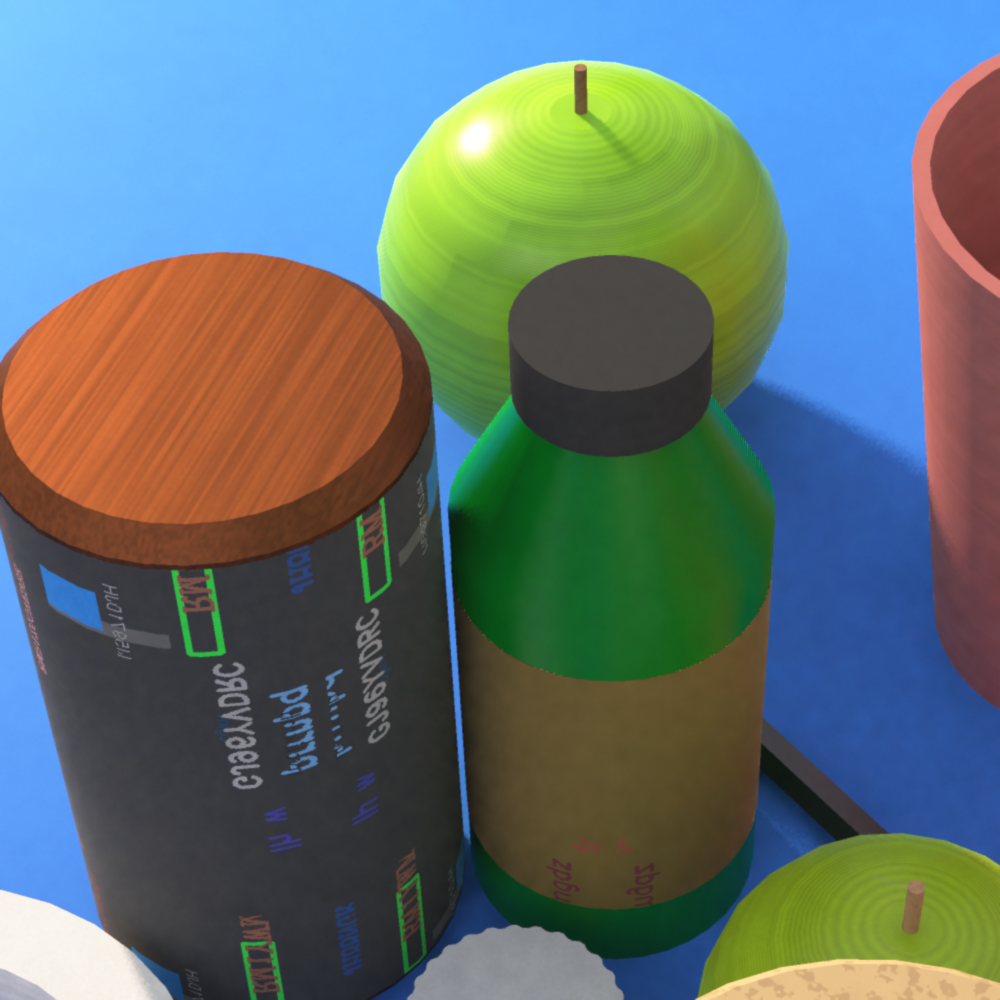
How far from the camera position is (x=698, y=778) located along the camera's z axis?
40.3 centimetres

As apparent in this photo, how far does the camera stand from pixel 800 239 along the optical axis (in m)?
0.568

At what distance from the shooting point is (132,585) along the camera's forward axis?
0.344m

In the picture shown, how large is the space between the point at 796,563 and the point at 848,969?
195 mm

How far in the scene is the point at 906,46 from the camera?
620 mm

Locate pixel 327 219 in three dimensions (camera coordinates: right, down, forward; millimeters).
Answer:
(-40, -65, 579)

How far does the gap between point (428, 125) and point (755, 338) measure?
14.7 cm

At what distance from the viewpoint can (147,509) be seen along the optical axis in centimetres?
34.2

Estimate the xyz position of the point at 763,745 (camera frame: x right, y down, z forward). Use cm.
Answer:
(4.8, 4.5, 45.6)

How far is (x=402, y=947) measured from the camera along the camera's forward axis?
421 millimetres

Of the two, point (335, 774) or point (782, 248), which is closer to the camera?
point (335, 774)

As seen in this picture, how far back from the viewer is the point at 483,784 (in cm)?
41.8

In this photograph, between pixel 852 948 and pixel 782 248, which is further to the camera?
pixel 782 248

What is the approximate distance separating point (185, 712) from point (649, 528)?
73mm

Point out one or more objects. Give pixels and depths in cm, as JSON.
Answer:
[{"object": "bottle", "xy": [612, 617], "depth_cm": 37.1}]

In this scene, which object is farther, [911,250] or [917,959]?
[911,250]

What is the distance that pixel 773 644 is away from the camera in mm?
483

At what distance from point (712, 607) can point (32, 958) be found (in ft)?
0.420
